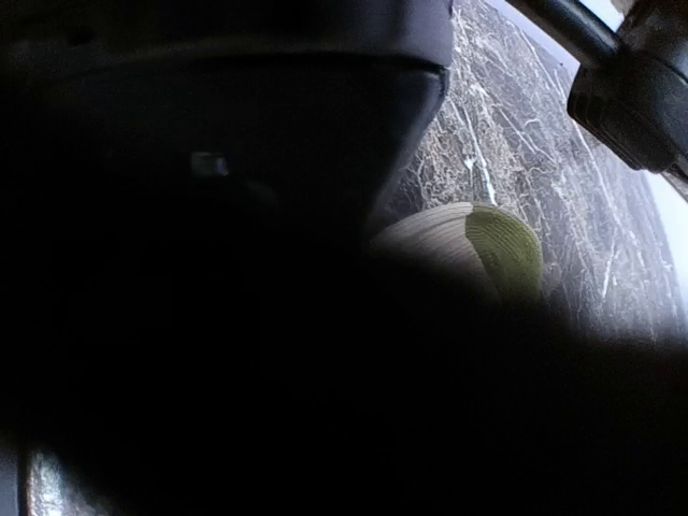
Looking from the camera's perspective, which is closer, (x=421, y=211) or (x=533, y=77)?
(x=421, y=211)

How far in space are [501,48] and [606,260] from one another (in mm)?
188

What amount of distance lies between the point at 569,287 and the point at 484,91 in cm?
13.3

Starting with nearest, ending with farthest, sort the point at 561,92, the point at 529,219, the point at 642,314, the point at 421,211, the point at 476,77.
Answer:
the point at 421,211 < the point at 529,219 < the point at 476,77 < the point at 642,314 < the point at 561,92

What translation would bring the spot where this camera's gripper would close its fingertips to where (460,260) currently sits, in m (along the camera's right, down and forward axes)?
(0.056, -0.051, 0.063)

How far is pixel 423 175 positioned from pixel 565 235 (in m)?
0.12

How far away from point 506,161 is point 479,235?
64 millimetres

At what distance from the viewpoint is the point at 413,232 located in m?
0.14

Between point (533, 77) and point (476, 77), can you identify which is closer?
point (476, 77)

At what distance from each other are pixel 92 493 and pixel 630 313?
0.34m

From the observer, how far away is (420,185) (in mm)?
153

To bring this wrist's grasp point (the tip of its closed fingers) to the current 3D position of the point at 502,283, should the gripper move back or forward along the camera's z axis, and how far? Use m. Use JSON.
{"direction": "forward", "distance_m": 0.071}

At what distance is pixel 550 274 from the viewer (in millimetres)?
183

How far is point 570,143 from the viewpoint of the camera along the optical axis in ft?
0.82

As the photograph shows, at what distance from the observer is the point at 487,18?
25.9 centimetres

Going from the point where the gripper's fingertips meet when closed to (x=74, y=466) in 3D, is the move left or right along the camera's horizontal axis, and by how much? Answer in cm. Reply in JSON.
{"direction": "left", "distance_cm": 7.0}

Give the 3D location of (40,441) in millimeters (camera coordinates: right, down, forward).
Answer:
(-77, 48, 67)

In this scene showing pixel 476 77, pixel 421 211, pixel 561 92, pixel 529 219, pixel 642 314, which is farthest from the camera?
pixel 561 92

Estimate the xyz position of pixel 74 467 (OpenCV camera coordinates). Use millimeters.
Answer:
(-69, 56, 70)

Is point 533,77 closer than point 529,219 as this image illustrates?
No

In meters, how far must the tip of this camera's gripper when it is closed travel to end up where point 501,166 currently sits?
0.17

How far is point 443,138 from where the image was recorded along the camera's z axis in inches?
6.70

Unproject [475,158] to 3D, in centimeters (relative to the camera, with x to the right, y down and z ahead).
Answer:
(7.4, -5.2, 17.8)

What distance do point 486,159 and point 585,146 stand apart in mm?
174

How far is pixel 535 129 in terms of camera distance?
0.23 m

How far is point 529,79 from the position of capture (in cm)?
25.2

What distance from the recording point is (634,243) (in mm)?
270
